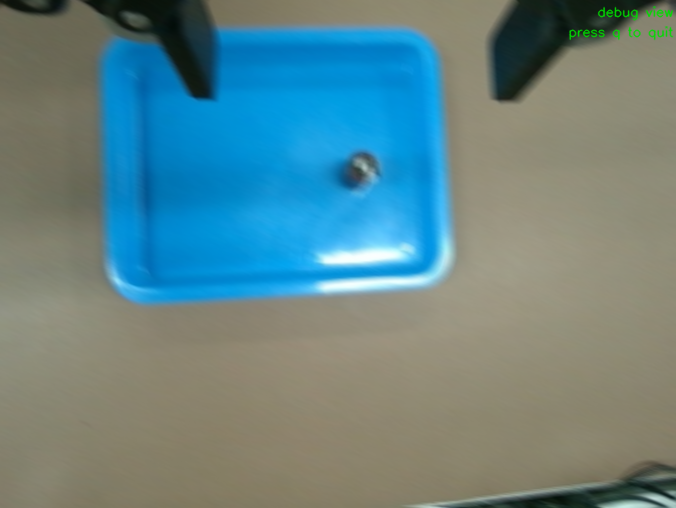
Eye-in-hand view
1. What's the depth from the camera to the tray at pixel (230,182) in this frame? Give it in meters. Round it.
0.48 m
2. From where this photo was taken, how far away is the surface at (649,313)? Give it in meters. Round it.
0.52 m
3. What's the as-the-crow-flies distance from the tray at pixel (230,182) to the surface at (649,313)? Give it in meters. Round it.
0.48 m
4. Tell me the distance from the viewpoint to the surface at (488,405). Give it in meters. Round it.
0.50 m
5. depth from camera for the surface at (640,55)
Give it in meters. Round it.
0.53 m
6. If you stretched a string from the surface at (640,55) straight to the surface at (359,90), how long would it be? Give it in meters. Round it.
0.33 m
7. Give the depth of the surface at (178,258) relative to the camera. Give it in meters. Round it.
0.47 m
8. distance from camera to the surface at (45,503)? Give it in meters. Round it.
0.45 m
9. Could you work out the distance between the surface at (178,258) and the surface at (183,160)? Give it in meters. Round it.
0.10 m
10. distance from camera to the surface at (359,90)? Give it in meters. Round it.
0.50 m
